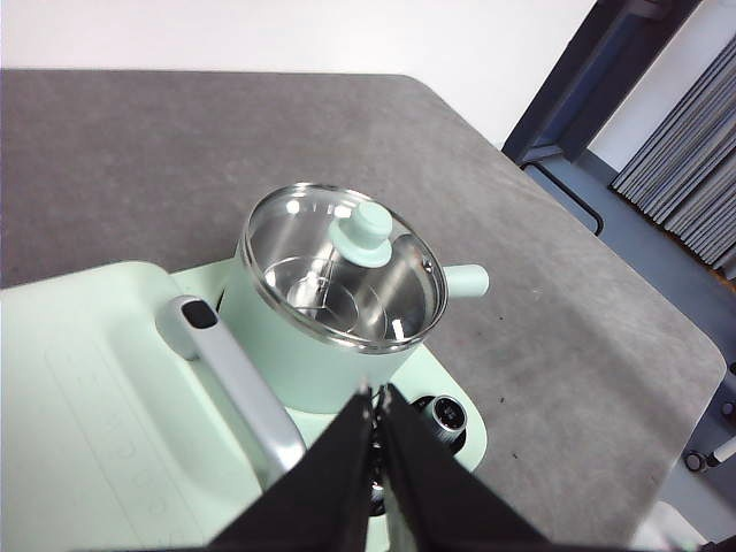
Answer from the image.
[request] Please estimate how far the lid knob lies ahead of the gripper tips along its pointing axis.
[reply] about 0.235 m
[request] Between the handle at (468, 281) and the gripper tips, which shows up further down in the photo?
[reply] the gripper tips
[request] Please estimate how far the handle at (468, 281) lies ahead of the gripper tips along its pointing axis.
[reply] about 0.339 m
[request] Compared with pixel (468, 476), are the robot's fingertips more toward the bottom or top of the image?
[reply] top
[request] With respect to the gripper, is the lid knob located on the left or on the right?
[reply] left
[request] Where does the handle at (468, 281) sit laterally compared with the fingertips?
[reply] 0.083 m to the right
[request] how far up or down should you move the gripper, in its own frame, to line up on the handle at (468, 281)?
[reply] 0.099 m down
